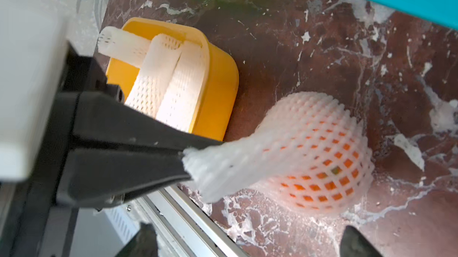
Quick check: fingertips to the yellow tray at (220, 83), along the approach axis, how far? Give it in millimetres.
180 millimetres more.
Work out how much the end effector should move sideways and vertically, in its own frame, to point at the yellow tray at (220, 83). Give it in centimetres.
The gripper should go 2.9 centimetres to the left and 2.4 centimetres down.
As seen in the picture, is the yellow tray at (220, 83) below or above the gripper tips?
In the picture, the yellow tray at (220, 83) is above the gripper tips.
